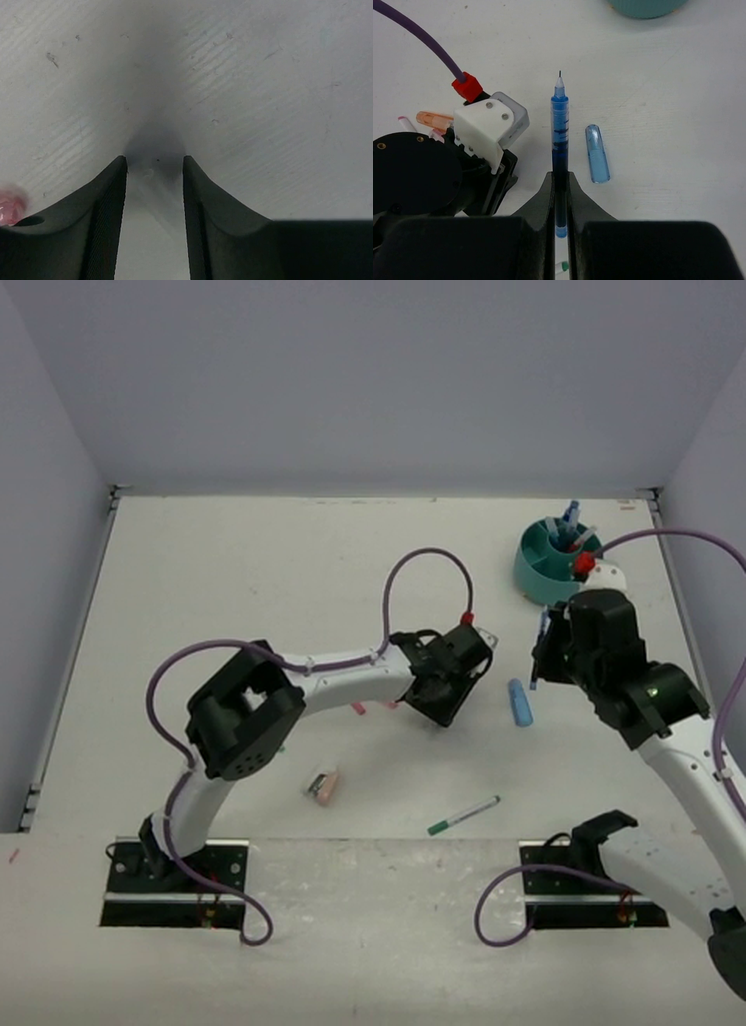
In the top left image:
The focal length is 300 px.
Query: So is the spot at [339, 202] further from the camera than 0.3 m, would you say? Write 1 for yes and 0 for no.
Result: 0
Query: So is the spot at [205, 9] further from the camera than 0.17 m, would you say? Write 1 for yes and 0 for no.
Result: 0
Query: So is the spot at [357, 125] further from the camera than 0.3 m, would you say? Write 1 for yes and 0 for no.
Result: 0
Query: So is the spot at [116, 239] further from the camera than 0.048 m, would you say? Write 1 for yes and 0 for no.
Result: 1
Query: So is the spot at [156, 72] further from the camera than 0.1 m, would you say? Write 1 for yes and 0 for no.
Result: 1
